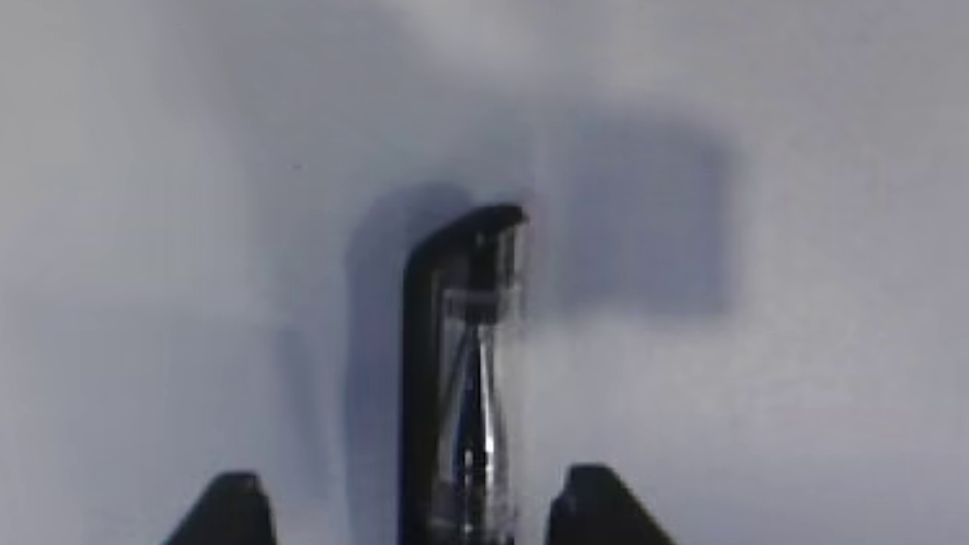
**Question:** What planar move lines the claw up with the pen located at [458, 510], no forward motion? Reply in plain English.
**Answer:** Needs 0.006 metres to the right and 0.014 metres down to point at the pen located at [458, 510].

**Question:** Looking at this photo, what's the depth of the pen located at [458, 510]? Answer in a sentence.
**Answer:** The camera is 0.143 metres from the pen located at [458, 510].

